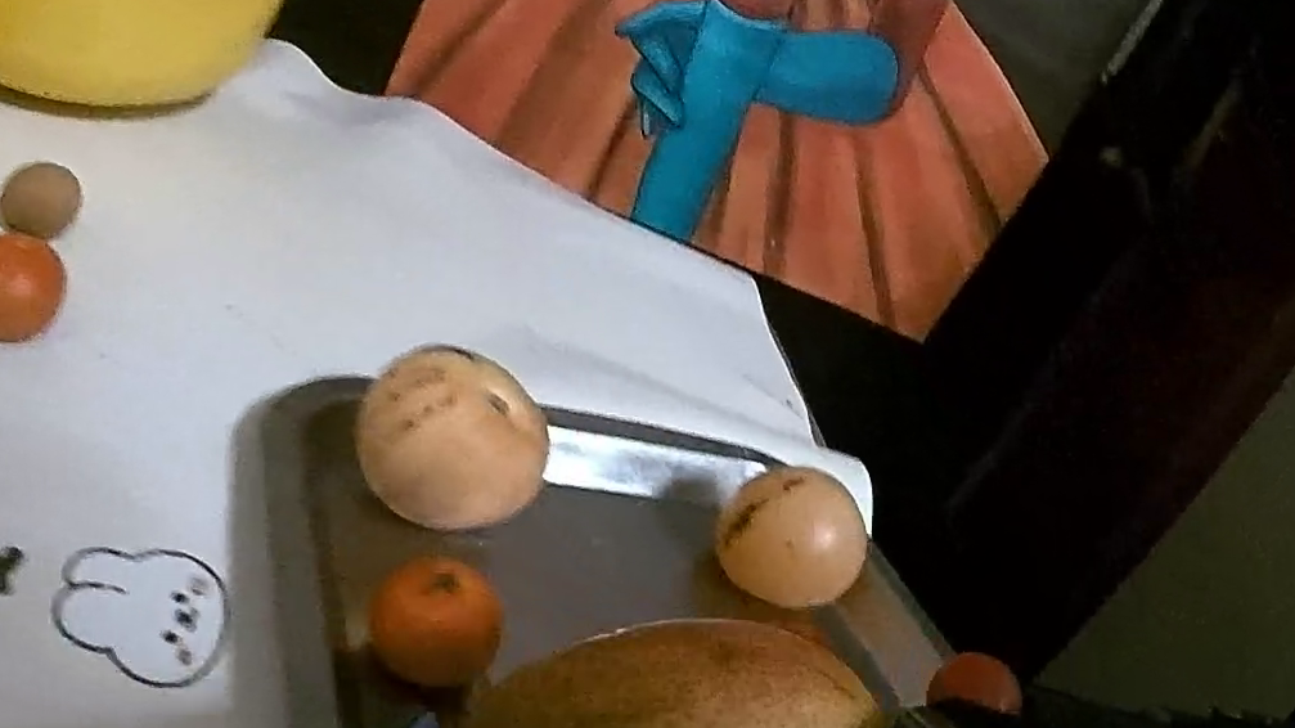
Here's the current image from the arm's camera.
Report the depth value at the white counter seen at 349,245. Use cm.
Approx. 36.1 cm

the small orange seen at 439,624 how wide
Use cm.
Approx. 3.0 cm

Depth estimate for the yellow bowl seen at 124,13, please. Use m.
Approx. 0.299 m

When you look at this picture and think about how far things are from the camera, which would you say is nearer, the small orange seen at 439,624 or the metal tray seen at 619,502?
The small orange

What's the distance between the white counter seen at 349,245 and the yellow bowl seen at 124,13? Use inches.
Approx. 5.5 in

